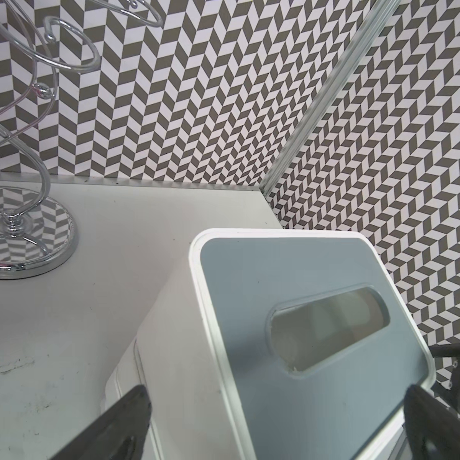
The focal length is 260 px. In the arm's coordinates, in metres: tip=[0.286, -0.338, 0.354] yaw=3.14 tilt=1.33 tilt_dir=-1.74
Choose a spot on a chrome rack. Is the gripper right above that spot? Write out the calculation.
Chrome rack: at (7, 239)
Going straight down, the gripper lands at: (235, 404)
Gap right in the image: about -0.223 m
Gap up in the image: about 0.233 m
Image right, in the arm's axes = (cos(yaw), sin(yaw)) = (cos(3.14), sin(3.14)) = (-1.000, 0.002)
Image up, in the arm's axes = (-sin(yaw), cos(yaw)) = (-0.002, -1.000)
Move = gap right * image right + gap up * image up = -0.223 * (-1.000, 0.002) + 0.233 * (-0.002, -1.000) = (0.223, -0.233) m
Target = tip + move = (0.286, -0.338) + (0.223, -0.233) = (0.509, -0.571) m
Length of the move = sqrt(0.223^2 + (-0.233)^2) = 0.323 m
Lined up (within 0.02 m)? 0.323 >= 0.02, so no
